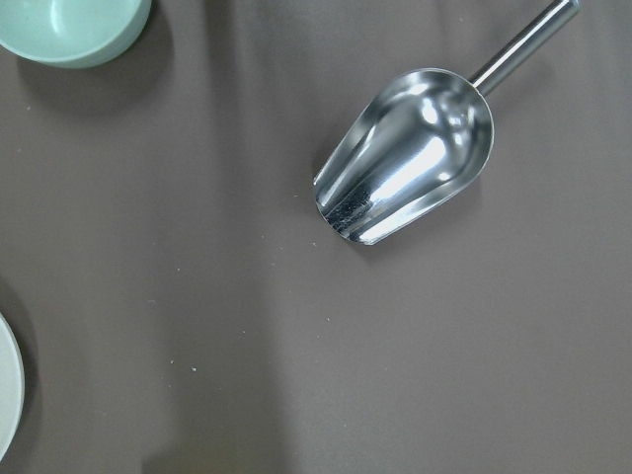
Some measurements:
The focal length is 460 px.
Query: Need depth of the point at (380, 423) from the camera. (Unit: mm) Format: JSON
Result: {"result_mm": 369}
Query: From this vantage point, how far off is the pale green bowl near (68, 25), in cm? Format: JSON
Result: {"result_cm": 38}
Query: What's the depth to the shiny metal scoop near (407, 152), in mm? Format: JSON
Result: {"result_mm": 355}
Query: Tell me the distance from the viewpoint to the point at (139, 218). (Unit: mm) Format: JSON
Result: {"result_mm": 381}
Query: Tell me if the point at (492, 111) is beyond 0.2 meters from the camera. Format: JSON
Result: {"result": true}
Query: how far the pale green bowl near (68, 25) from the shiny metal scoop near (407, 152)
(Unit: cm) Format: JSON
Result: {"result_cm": 30}
